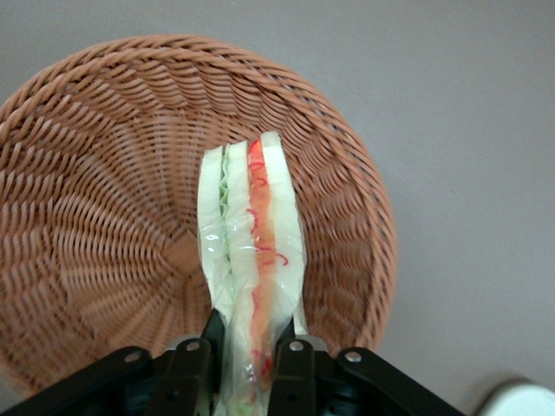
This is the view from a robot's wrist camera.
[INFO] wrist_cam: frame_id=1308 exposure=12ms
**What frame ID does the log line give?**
The log line gives frame ID 1308.

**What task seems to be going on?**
The gripper seems to be putting a wrapped sandwich into a basket or taking it out.

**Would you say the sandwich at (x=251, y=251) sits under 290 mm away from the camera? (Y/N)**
Y

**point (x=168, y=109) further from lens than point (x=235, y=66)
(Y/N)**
Y

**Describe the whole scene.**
A black gripper holds a wrapped sandwich with white bread and a red and orange filling over a round, brown woven basket. The basket sits on a plain grey surface. Part of a white object shows in the bottom right corner.

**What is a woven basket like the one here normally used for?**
It is normally used for holding or carrying things such as bread, fruit or other items.

